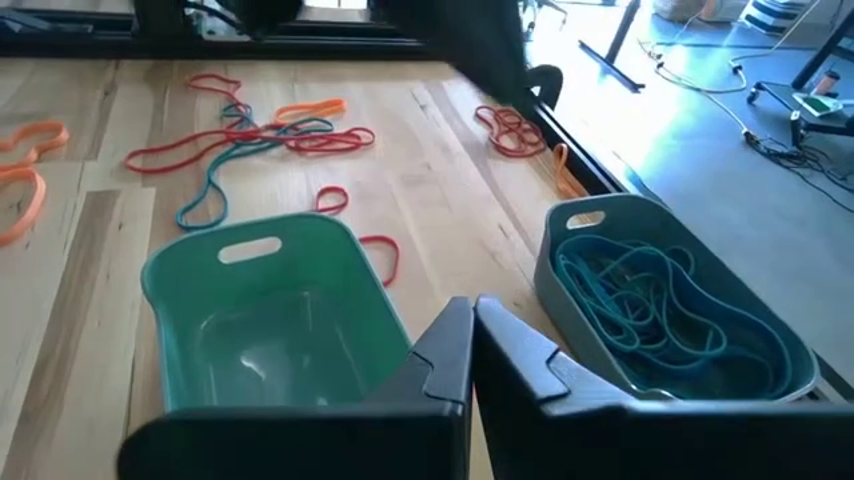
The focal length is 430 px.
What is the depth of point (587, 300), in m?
0.277
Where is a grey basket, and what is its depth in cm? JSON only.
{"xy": [638, 219], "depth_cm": 31.4}
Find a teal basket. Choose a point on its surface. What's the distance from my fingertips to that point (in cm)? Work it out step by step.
Where the fingertips would meet: at (476, 315), depth ≈ 10.9 cm
Teal basket: at (283, 335), depth ≈ 25.2 cm
Forward = object depth − fingertip depth = 25.2 − 10.9 = 14.3 cm
Right of the fingertips ≈ -9.9 cm
Down from the fingertips ≈ 3.6 cm
Distance = √(forward² + right² + down²) = √(14.3² + (-9.9)² + 3.6²) = 17.8 cm
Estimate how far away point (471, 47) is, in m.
0.168
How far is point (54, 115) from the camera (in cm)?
36.5
